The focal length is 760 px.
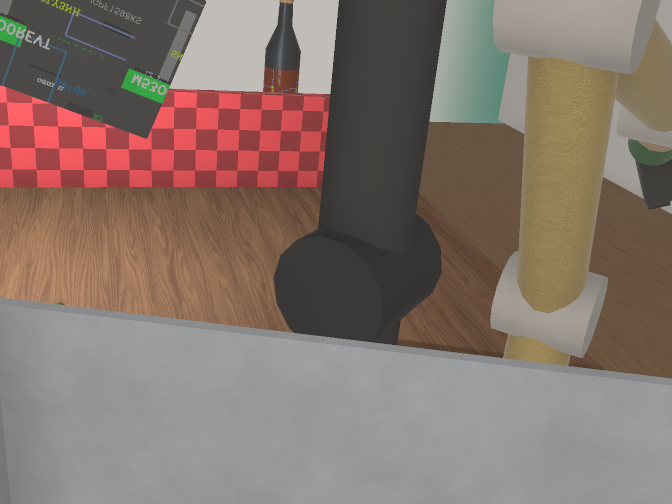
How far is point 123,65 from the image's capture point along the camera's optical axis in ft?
2.296

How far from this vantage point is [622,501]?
41.7cm

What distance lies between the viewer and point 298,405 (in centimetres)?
40.7

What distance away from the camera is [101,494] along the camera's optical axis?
442 mm

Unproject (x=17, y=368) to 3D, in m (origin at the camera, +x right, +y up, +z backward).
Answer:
(-0.172, -0.063, -0.410)

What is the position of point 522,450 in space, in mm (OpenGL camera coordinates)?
(100, -106, -408)

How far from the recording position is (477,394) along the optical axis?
15.59 inches

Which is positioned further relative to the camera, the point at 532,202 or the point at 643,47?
the point at 532,202

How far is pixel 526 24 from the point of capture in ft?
1.157

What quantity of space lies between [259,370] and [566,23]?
0.742 ft

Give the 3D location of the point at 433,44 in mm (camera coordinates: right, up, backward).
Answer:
(68, 144, -529)

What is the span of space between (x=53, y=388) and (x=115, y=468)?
60 mm

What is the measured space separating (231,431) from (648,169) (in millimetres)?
498

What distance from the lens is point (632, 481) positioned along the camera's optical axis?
0.411 metres

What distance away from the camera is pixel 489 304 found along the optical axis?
94.1cm

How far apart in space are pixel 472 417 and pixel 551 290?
12.9cm

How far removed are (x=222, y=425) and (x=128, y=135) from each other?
32.75 inches

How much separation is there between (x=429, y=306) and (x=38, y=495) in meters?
0.560

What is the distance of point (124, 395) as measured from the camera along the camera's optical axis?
0.412 metres
